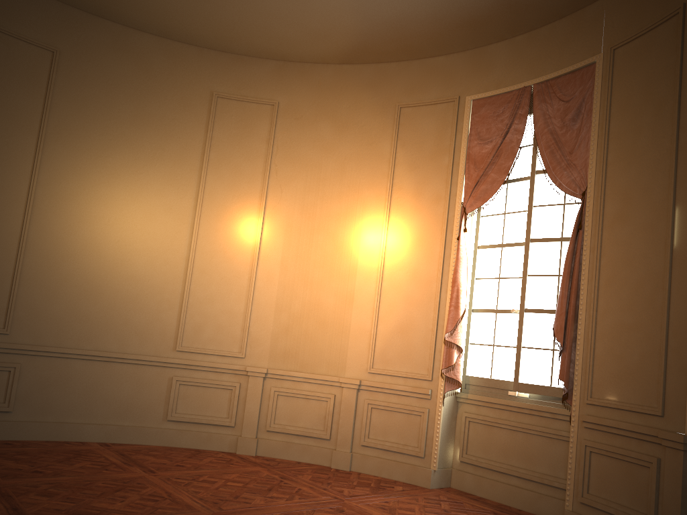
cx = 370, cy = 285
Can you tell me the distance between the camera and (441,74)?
6080 mm

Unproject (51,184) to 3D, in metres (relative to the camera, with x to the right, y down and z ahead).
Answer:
(-3.11, -0.98, 5.80)

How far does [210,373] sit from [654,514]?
4.27 metres

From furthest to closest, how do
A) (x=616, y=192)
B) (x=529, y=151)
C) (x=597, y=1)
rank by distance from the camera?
1. (x=529, y=151)
2. (x=597, y=1)
3. (x=616, y=192)

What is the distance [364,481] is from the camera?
5414 mm

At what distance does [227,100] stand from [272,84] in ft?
1.72

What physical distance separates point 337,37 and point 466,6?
4.60 ft

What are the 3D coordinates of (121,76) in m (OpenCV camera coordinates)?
(-2.59, -2.17, 6.18)

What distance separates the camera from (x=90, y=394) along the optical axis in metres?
5.89

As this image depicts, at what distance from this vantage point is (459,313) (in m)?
5.40

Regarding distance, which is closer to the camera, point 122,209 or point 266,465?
point 266,465

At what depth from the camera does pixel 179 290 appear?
623 centimetres

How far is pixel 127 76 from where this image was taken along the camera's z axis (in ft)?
20.3

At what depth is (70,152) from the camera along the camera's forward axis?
5901 mm

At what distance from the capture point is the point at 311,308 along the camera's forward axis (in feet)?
20.4

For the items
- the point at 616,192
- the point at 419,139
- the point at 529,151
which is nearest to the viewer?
the point at 616,192

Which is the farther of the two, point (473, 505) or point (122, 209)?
point (122, 209)

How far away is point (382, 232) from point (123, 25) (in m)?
3.46

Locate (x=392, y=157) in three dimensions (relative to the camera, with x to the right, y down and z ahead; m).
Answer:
(0.23, -1.33, 6.17)

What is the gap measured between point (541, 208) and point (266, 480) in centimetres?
334

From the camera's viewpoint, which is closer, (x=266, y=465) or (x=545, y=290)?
(x=545, y=290)

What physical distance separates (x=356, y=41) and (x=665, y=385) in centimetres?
432

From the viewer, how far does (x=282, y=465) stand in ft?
18.8
